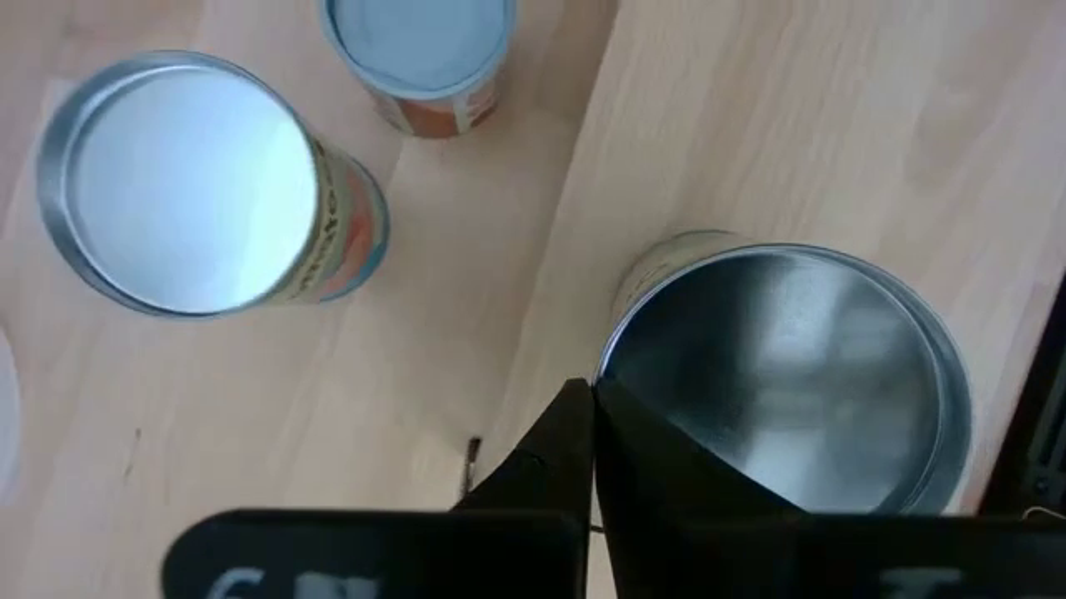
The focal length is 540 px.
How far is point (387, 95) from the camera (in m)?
0.183
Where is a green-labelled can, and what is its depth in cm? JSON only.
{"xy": [783, 383], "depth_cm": 12.8}
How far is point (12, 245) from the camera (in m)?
0.220
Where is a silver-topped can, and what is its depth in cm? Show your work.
Pixel: (184, 183)
Opposite edges: (119, 304), (288, 104)
Size in pixels = √((288 − 119)² + (304 − 104)²) = 262 px
Real size ≈ 6.7 cm
Distance from the camera = focal length × real size / size in pixels = 540 × 6.7 / 262 = 13.8 cm
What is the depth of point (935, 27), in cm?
20.6
